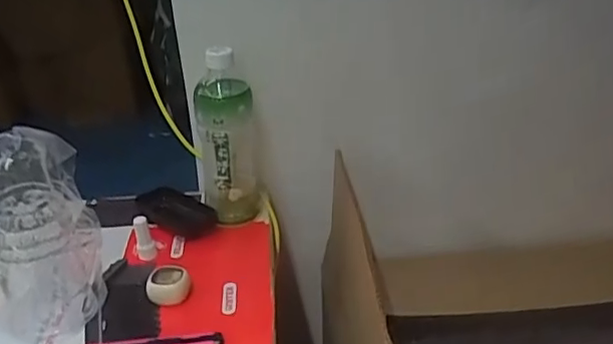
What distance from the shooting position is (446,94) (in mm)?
609

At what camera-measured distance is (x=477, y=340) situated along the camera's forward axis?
82.4 centimetres

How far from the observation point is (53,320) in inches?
22.18

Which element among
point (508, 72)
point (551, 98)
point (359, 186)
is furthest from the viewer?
point (359, 186)

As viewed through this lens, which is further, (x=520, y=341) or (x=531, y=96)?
(x=520, y=341)

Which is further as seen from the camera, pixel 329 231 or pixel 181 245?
pixel 329 231

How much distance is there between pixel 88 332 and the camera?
56.8 centimetres

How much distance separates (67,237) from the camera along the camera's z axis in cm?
53.7

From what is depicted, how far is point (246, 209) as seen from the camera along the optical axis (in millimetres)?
707

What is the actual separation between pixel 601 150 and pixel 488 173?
0.173 meters

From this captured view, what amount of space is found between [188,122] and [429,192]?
1.065 ft

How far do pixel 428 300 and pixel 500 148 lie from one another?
310 mm

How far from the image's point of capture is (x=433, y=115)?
2.119ft

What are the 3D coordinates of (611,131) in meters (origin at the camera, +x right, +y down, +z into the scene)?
(0.402, -0.053, 0.802)

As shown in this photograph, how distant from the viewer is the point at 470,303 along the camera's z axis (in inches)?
37.44

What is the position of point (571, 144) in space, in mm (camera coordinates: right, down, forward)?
(342, -35, 784)

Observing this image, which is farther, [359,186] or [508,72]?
[359,186]

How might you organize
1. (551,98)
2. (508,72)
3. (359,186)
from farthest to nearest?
1. (359,186)
2. (551,98)
3. (508,72)

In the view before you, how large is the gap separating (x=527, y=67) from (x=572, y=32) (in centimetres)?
5.6

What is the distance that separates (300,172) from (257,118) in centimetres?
12.6

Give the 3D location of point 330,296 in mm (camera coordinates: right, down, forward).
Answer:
(35, 179, 868)

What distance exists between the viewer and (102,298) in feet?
1.979

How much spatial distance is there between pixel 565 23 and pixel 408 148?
0.210m
